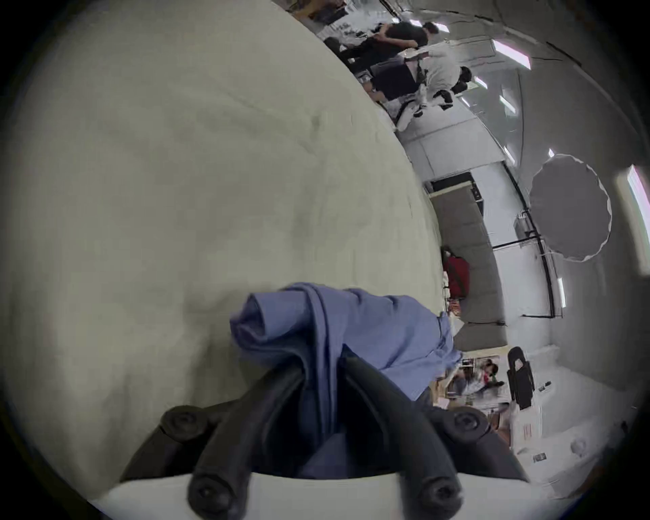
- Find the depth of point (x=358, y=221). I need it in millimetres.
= 217
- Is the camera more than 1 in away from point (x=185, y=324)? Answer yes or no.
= yes
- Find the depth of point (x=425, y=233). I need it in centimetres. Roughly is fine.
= 63
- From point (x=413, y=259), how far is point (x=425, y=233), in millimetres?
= 301
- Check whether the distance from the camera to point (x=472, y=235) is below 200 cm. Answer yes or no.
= yes
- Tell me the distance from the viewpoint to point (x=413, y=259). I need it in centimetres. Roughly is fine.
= 39
